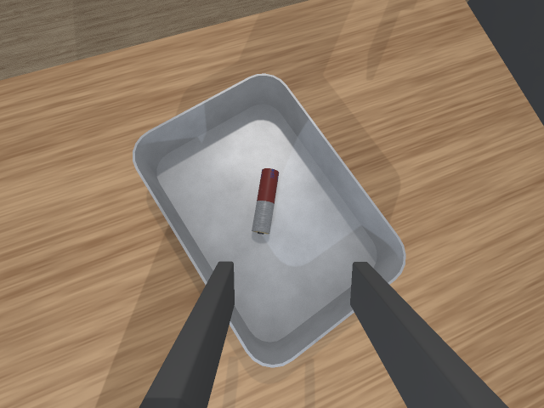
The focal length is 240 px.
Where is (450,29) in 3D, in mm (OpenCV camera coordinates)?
(238, -232, 317)

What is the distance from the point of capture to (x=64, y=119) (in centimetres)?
26.0

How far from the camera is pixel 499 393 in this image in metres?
0.234

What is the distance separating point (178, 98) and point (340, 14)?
237mm

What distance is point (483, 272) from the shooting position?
25.7 cm

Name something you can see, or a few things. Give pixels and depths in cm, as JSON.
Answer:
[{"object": "tray", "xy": [308, 220], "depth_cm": 25.2}, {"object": "battery", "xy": [265, 201], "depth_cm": 23.4}]

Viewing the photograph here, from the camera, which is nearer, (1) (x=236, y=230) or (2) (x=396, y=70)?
(1) (x=236, y=230)

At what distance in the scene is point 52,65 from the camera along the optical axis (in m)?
1.228

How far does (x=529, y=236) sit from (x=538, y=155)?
104 millimetres

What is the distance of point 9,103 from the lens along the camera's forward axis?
25.9 centimetres

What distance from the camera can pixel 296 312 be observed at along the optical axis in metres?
0.234

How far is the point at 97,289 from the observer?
229mm

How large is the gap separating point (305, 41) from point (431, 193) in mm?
239

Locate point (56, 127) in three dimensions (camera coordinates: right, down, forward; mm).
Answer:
(-233, -83, 258)

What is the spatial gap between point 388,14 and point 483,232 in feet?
0.975

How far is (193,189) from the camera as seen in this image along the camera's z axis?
25.1cm

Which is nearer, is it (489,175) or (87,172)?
(87,172)

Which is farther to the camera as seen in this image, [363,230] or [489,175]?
[489,175]
